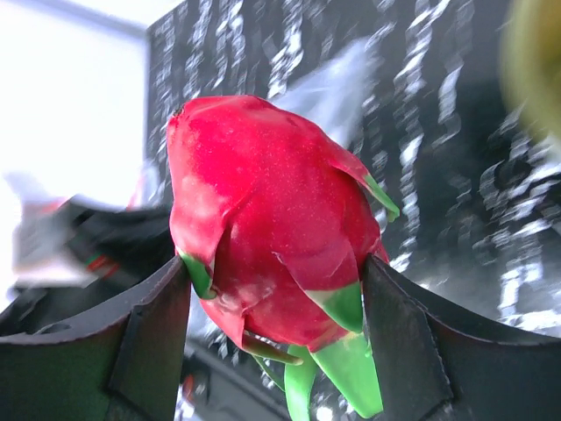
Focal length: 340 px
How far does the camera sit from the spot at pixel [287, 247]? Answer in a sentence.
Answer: Its depth is about 118mm.
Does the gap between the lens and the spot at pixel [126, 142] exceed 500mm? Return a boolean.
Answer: True
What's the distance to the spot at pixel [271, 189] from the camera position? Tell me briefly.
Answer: Approximately 120mm.
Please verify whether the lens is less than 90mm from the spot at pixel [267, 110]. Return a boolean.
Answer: False
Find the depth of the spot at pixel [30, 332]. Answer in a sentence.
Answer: The camera is 233mm from the spot at pixel [30, 332].
